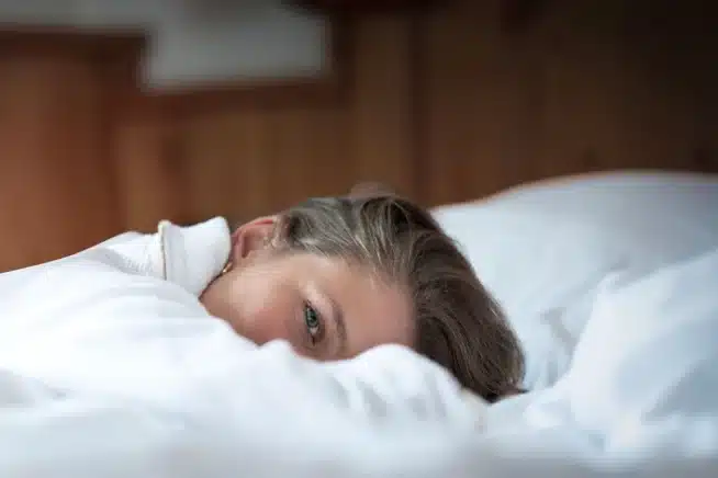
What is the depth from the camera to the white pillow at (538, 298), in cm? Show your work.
Edge pixels: (452, 207), (547, 386)
Actual size across the view ≈ 19.3 cm
Size in the image = √((547 − 452)² + (386 − 207)²) = 203 px
Focal length ≈ 1670 px
Depth = focal length × actual size / size in the image = 1670 × 19.3 / 203 = 158.8 cm
